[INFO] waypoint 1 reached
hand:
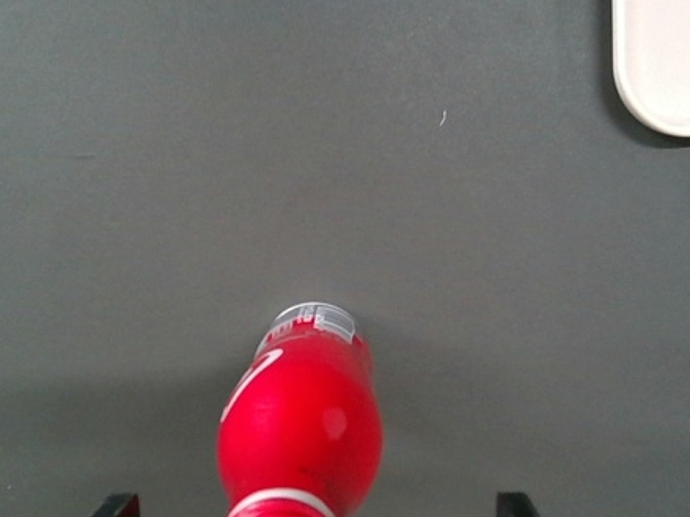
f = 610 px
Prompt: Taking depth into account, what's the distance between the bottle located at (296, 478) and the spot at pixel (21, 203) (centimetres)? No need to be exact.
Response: That's roughly 21 cm.

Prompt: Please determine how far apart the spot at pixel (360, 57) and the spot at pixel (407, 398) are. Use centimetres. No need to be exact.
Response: Looks like 16 cm.

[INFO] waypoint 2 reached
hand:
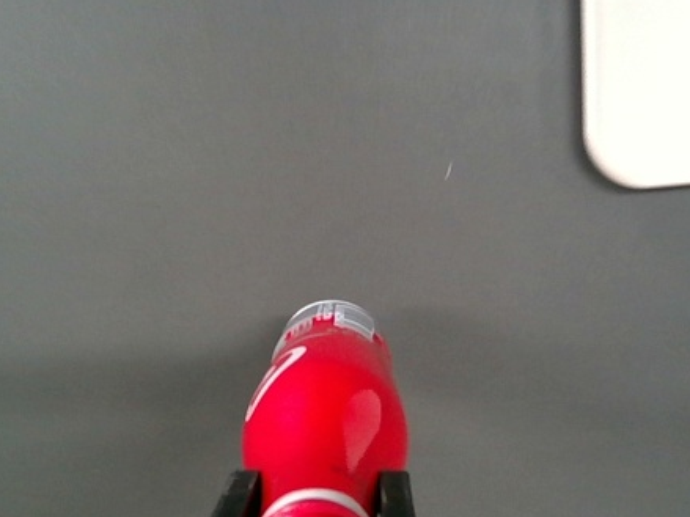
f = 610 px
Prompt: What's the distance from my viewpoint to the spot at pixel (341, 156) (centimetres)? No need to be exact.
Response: Its depth is about 35 cm.

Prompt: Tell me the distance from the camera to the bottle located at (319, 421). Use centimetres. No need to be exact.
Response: The camera is 16 cm from the bottle located at (319, 421).

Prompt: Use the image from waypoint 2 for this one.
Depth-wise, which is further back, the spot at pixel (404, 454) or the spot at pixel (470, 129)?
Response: The spot at pixel (470, 129) is further away.

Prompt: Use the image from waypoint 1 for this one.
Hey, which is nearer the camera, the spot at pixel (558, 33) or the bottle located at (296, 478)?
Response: the bottle located at (296, 478)

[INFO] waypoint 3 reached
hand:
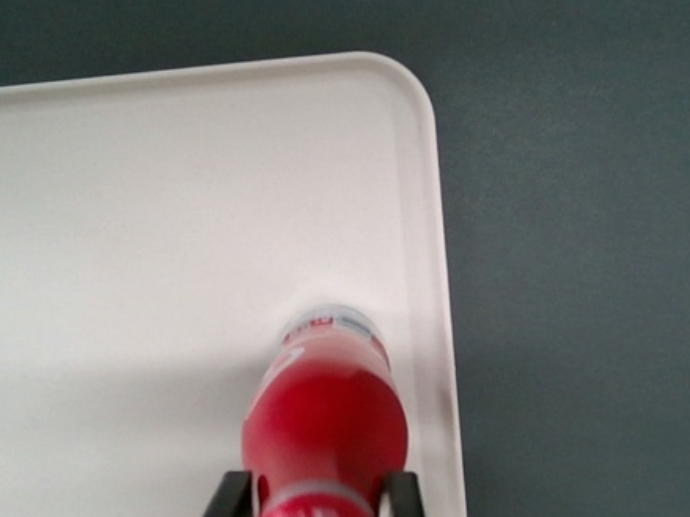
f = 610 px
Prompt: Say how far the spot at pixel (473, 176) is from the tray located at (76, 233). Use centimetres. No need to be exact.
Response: Estimated: 19 cm.

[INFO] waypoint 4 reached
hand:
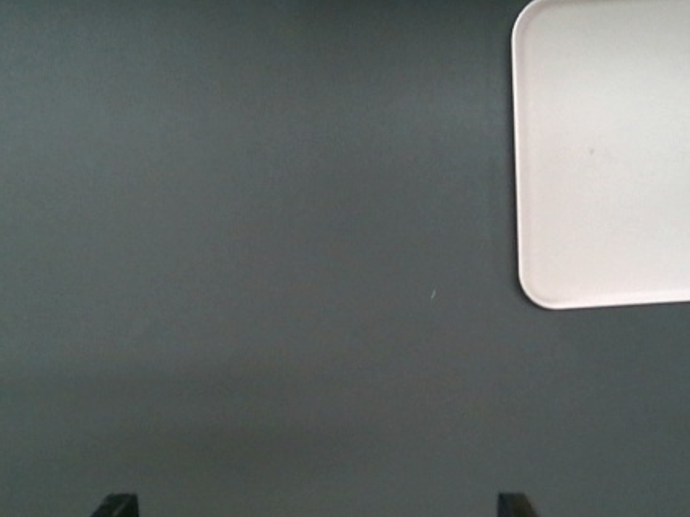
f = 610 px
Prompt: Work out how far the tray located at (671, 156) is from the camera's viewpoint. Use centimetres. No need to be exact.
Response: Estimated at 53 cm.

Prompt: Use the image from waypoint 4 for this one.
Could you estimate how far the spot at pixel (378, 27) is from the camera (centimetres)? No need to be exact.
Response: Estimated at 53 cm.

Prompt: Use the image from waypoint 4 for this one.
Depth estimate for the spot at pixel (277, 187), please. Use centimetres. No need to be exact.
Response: Its depth is about 55 cm.

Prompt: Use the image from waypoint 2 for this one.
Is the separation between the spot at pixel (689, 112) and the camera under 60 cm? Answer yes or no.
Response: yes

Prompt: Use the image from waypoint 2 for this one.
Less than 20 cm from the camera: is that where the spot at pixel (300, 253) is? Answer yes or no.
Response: no

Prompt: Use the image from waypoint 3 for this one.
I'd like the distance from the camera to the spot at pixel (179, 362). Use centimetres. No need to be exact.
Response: The camera is 29 cm from the spot at pixel (179, 362).

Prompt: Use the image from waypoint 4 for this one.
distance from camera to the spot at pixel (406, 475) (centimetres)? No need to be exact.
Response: Roughly 57 cm.

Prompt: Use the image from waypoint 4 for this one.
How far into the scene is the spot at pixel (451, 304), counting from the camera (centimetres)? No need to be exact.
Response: It's roughly 55 cm from the lens.

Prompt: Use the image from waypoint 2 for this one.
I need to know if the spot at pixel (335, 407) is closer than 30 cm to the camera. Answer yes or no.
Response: yes

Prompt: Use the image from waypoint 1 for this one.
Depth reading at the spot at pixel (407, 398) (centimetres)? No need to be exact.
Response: It's roughly 30 cm from the lens.

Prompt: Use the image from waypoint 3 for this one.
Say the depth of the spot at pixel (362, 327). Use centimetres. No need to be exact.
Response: The spot at pixel (362, 327) sits about 26 cm away.

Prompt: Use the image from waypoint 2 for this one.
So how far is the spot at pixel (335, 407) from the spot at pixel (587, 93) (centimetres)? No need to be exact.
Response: Best guess: 26 cm.

